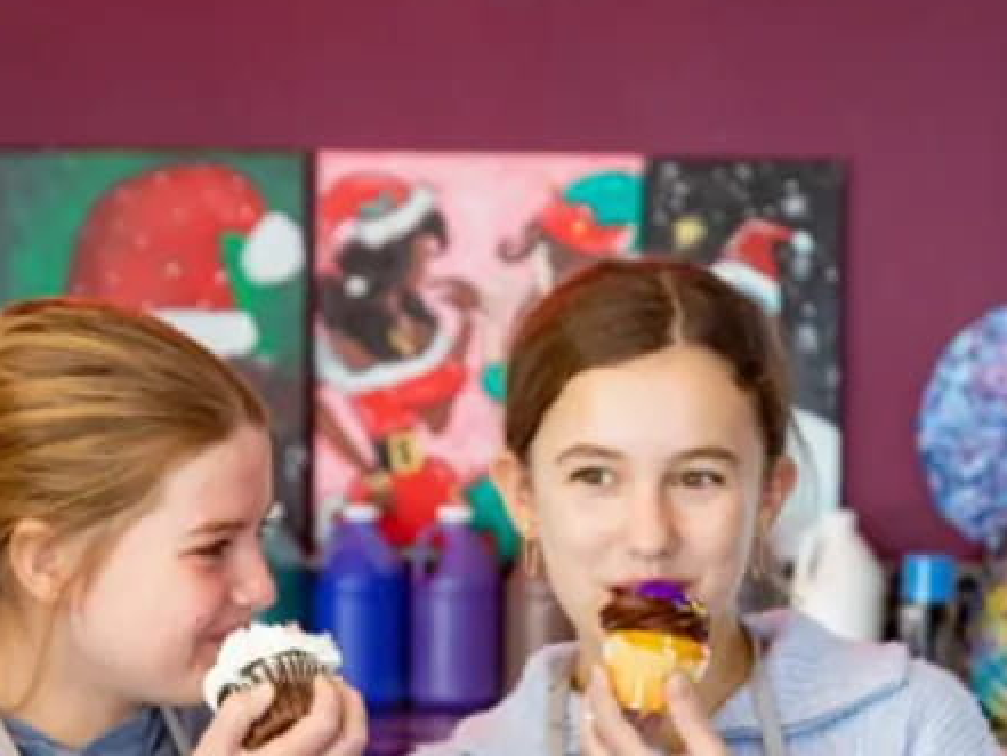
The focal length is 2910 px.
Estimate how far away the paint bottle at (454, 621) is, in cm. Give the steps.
Endpoints: (455, 503), (455, 713)
Actual size ≈ 27.9 cm
Size in the image = 713 − 503 = 210 px
Depth = focal length × actual size / size in the image = 2910 × 27.9 / 210 = 386.6 cm
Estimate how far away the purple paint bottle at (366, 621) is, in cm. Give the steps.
Endpoints: (368, 504), (368, 709)
Actual size ≈ 27.2 cm
Size in the image = 709 − 504 = 205 px
Depth = focal length × actual size / size in the image = 2910 × 27.2 / 205 = 386.1 cm
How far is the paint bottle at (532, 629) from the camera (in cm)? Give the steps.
Endpoints: (518, 554), (518, 679)
Actual size ≈ 16.5 cm
Size in the image = 679 − 554 = 125 px
Depth = focal length × actual size / size in the image = 2910 × 16.5 / 125 = 384.1 cm
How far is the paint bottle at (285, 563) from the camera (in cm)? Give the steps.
Endpoints: (280, 504), (283, 622)
Actual size ≈ 15.9 cm
Size in the image = √((283 − 280)² + (622 − 504)²) = 118 px
Depth = focal length × actual size / size in the image = 2910 × 15.9 / 118 = 392.1 cm
